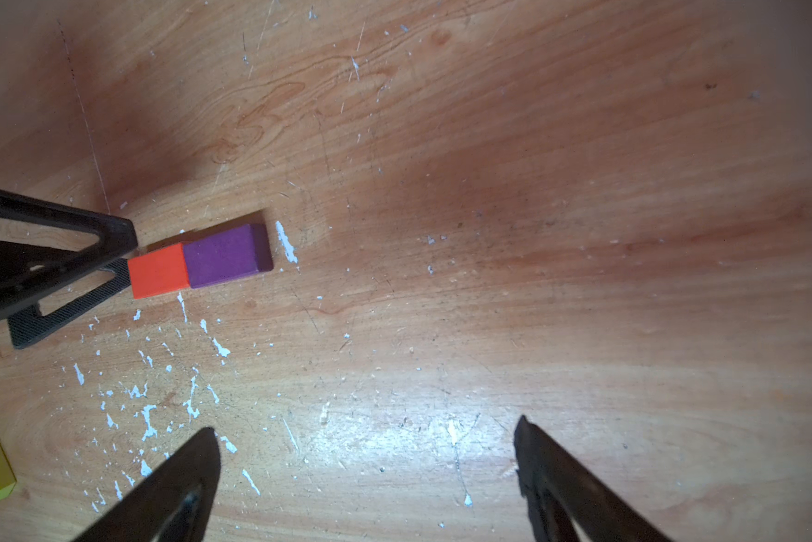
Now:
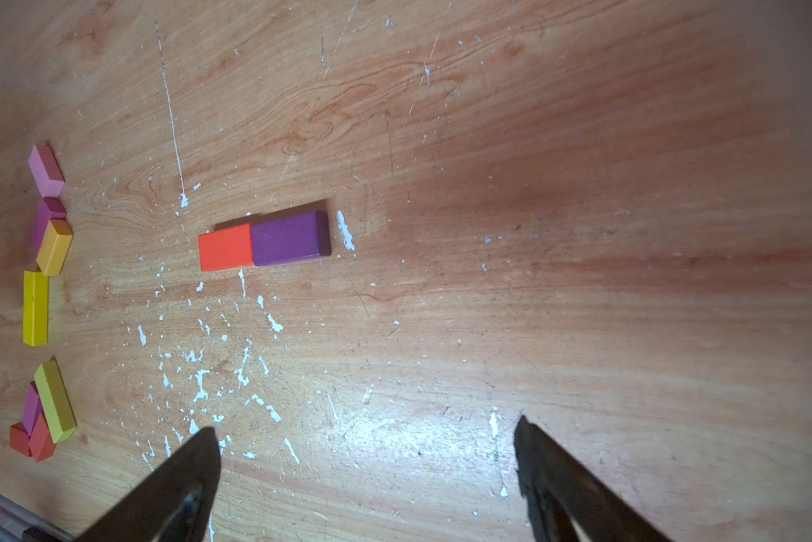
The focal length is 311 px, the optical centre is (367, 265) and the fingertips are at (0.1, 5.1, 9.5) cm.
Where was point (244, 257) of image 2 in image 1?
[180, 279]
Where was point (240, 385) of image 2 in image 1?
[190, 418]
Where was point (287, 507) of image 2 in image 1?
out of view
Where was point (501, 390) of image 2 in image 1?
[457, 396]
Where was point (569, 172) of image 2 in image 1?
[505, 164]
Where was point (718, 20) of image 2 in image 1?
out of view
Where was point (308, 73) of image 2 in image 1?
[232, 73]
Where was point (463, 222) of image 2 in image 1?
[405, 224]
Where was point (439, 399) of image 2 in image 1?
[397, 411]
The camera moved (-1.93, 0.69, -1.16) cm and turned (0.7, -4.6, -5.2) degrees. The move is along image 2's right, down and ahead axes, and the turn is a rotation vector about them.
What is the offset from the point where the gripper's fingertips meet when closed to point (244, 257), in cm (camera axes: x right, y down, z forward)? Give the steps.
Match in image 1: (180, 279)
Lens distortion: small
Corrected for the turn = (180, 279) rotated by (-0.7, 4.6, 5.2) degrees = (212, 267)
Shift in x = 212 - 244 = -32 px
Pixels from centre = 212 - 367 = -155 px
Depth = (focal length · move right - pixels from centre · move ahead) / shift = (311 · (-1.93) - (-155) · (-1.16)) / (-32) = (-600.23 - 179.8) / (-32) = -780.03 / (-32) = 24.4 cm
Right of the camera = (x - centre x) · depth / focal length = (244 - 367) · 24.4 / 311 = -9.7 cm
Down from the camera = (y - centre y) · depth / focal length = (257 - 265) · 24.4 / 311 = -0.6 cm
Offset = (right, down, depth) - fingertips = (-9.7, -0.6, 24.4) - (0.1, 5.1, 9.5) = (-9.8, -5.7, 14.9) cm
If I closed now, would that point be between the fingertips? no
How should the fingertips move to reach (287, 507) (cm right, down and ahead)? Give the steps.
Match in image 1: out of view, so can't triangulate
Estimated depth ≈ 23.5 cm
Right of the camera ≈ -6.1 cm
Down from the camera ≈ 17.1 cm
Offset = (right, down, depth) - fingertips = (-6.1, 17.1, 23.5) - (0.1, 5.1, 9.5) = (-6.2, 12.0, 14.0) cm
If I closed now, would that point be between the fingertips? no
